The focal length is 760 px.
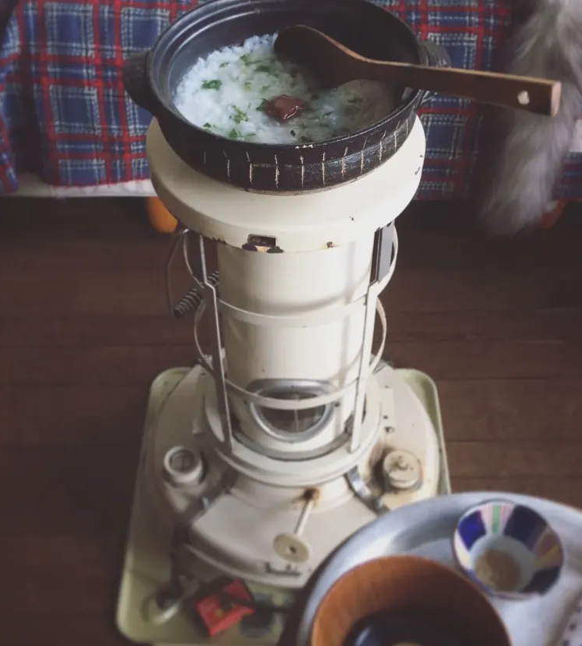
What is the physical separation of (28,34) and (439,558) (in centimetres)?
112

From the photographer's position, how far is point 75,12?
1273mm

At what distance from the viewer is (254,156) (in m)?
0.68

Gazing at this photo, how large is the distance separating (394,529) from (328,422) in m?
0.45

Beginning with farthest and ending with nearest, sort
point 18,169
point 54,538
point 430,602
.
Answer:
point 18,169 → point 54,538 → point 430,602

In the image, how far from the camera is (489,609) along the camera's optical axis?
0.52 meters

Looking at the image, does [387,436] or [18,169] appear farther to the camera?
[18,169]

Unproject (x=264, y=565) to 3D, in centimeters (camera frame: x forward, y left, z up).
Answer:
(107, 4, -34)

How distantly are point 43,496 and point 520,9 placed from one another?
116 centimetres

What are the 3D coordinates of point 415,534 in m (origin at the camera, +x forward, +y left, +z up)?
(0.63, -0.10, -0.17)

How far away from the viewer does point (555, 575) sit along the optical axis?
1.94ft

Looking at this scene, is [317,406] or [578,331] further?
[578,331]

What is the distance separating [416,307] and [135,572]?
2.45 ft

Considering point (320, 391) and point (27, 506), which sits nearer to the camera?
point (320, 391)

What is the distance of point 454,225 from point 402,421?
63 centimetres

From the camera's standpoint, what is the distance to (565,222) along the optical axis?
5.60ft

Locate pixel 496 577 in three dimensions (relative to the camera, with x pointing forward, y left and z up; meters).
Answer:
(0.62, -0.17, -0.20)

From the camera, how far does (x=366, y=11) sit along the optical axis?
0.81 meters

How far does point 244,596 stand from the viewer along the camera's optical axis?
3.63 feet

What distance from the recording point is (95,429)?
1.34m

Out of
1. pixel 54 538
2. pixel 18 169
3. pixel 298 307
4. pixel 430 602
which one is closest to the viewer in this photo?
pixel 430 602

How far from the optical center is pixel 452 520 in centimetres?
63

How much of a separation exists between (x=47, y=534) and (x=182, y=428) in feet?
0.89
